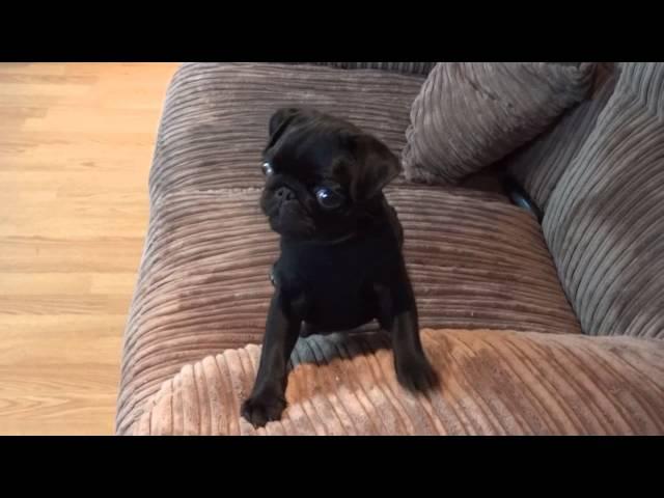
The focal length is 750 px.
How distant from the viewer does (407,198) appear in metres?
1.53

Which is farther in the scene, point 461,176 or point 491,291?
point 461,176

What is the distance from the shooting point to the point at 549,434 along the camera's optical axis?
2.75 feet

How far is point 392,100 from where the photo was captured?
1.83 metres

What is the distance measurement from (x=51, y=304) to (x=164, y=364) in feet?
2.97

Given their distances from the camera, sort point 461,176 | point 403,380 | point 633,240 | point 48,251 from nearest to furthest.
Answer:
point 403,380
point 633,240
point 461,176
point 48,251

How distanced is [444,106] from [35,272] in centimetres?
121

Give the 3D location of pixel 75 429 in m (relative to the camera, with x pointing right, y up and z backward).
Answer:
(-0.58, -0.40, -1.69)

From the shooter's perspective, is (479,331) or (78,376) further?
(78,376)

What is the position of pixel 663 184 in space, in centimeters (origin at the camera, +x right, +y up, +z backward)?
(56, 11, -127)

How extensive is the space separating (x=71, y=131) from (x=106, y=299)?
0.87m

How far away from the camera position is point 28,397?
69.3 inches

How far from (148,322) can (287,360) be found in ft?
1.21

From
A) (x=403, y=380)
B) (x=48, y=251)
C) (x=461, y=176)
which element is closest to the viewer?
(x=403, y=380)

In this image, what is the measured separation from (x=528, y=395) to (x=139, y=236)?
5.01 feet

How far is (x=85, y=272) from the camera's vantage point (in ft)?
6.81

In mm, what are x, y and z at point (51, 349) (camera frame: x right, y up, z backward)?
(-697, -249, -1873)

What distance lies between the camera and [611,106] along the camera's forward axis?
1369mm

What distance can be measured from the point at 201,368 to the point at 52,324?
3.39 feet

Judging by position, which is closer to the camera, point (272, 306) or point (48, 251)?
point (272, 306)

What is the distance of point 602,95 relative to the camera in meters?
1.43

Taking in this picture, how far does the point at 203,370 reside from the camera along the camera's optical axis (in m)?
1.04

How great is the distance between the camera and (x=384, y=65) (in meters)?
1.93
